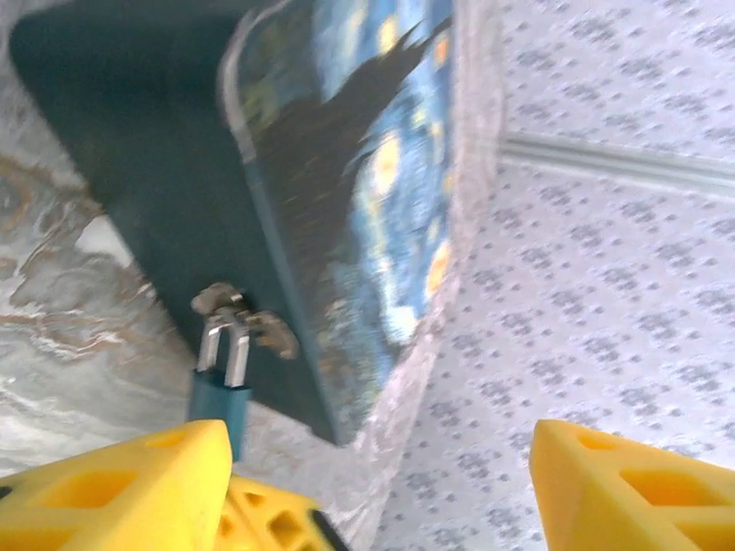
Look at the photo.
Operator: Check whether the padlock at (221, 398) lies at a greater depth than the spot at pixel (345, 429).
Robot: no
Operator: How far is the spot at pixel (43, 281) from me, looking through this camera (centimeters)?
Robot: around 13.5 centimeters
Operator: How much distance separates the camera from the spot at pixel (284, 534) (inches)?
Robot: around 6.0 inches
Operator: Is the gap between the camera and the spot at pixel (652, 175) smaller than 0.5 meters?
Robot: no
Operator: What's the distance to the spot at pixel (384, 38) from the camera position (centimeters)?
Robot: around 12.9 centimeters
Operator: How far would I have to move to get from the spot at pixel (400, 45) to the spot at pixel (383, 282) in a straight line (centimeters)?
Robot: around 8.6 centimeters
